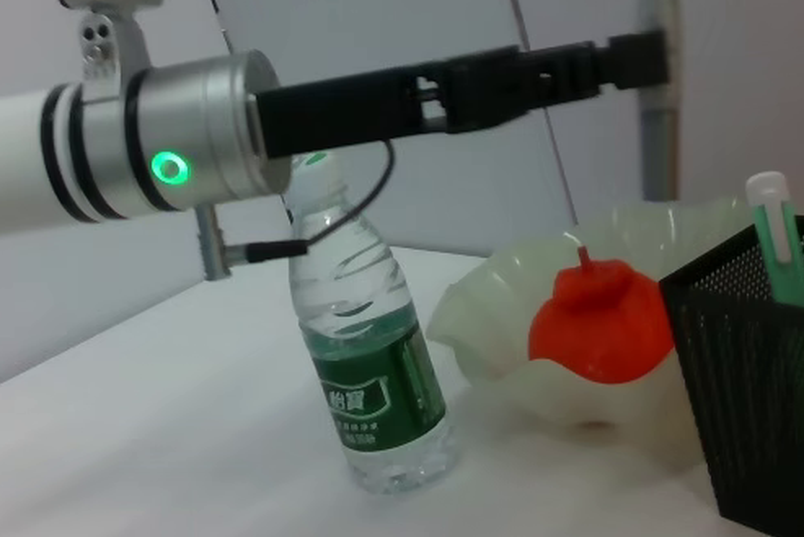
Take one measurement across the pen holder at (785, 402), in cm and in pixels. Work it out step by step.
True size ≈ 13.0 cm
Edge pixels: (755, 209), (755, 529)
Size in the image = 529 - 209 = 320 px
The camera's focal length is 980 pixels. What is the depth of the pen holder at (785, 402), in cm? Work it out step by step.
Depth = focal length · true size / size in the image = 980 · 13.0 / 320 = 39.8 cm
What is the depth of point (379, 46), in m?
0.812
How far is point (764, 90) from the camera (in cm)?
55.2
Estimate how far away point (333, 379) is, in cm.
50.0
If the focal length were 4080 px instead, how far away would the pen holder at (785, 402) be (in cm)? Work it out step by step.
Depth = focal length · true size / size in the image = 4080 · 13.0 / 320 = 165.8 cm
